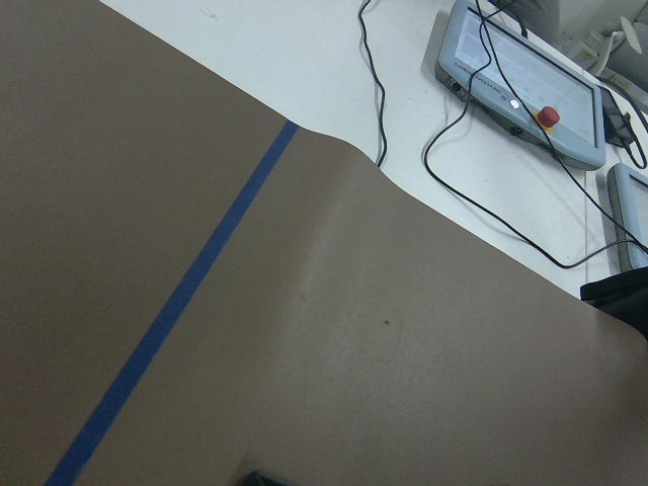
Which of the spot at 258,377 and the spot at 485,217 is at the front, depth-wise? Of the spot at 258,377 and the spot at 485,217, the one in front from the camera's view is the spot at 258,377.
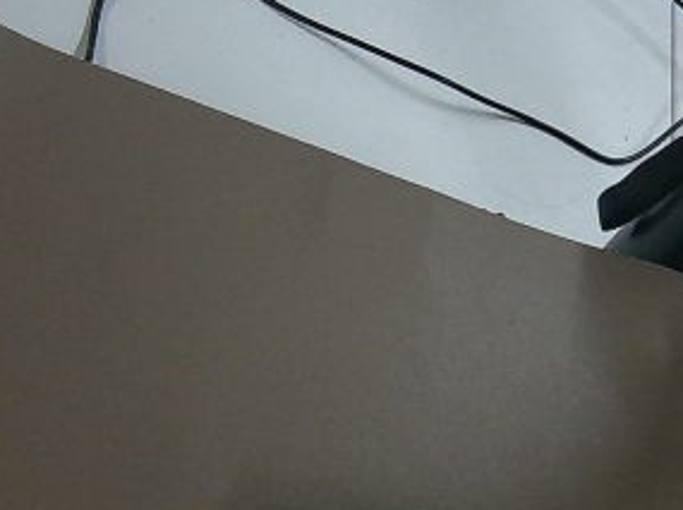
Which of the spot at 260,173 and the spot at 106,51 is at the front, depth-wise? Of the spot at 260,173 and the spot at 106,51, the one in front from the camera's view is the spot at 260,173.
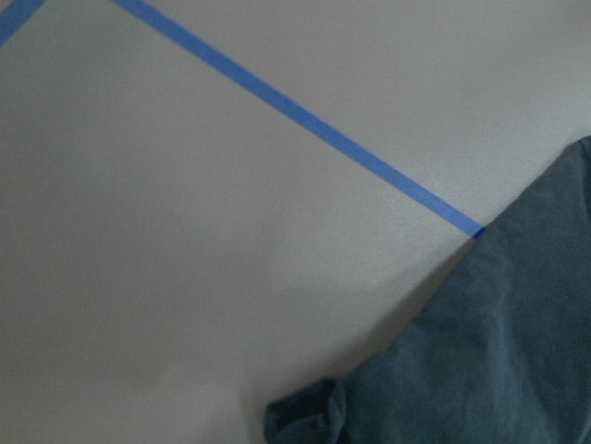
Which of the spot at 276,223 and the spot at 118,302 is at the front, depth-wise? Of the spot at 276,223 and the spot at 118,302, the one in front from the camera's view is the spot at 118,302.
